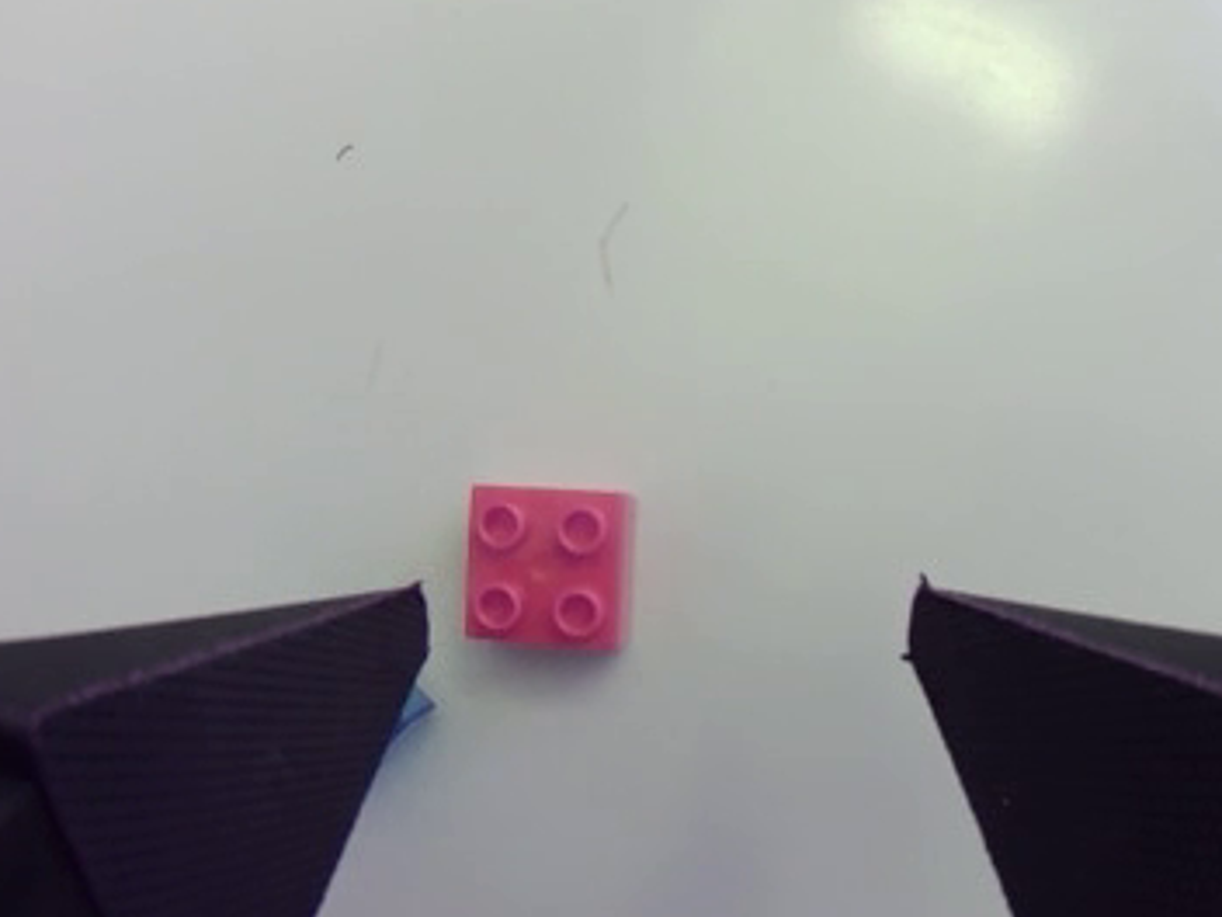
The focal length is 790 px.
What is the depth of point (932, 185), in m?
0.177
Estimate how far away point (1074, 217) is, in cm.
17.3
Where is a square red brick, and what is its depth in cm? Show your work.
Position in the image: (546, 533)
Edges: (470, 564), (626, 571)
Apparent size = √((626 − 470)² + (571 − 564)²) = 156 px
Physical size ≈ 3.2 cm
Depth = focal length × physical size ÷ apparent size = 790 × 3.2 ÷ 156 = 16.2 cm
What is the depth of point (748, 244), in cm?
17.8
